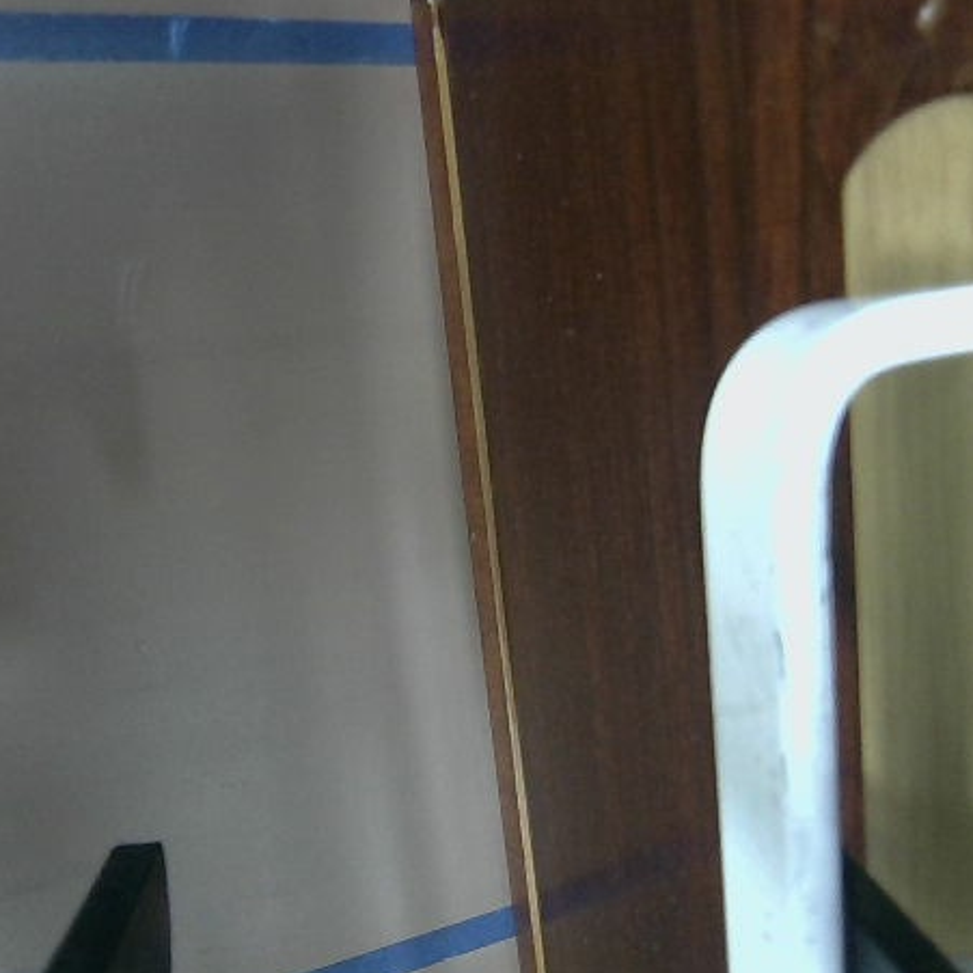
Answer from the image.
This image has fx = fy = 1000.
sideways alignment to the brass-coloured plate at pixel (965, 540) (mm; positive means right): +58
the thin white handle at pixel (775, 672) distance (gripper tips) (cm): 6.8
